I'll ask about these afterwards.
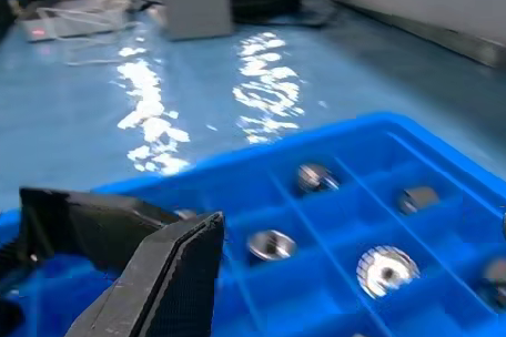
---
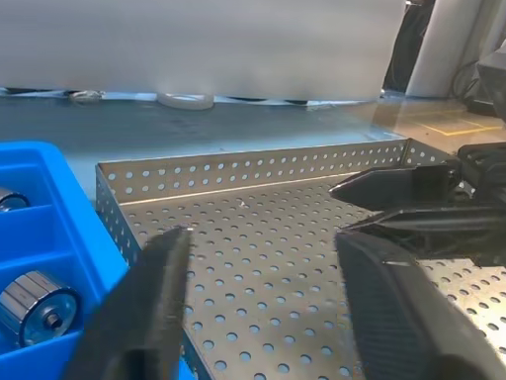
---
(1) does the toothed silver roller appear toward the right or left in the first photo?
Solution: right
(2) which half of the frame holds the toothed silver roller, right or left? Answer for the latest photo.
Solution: left
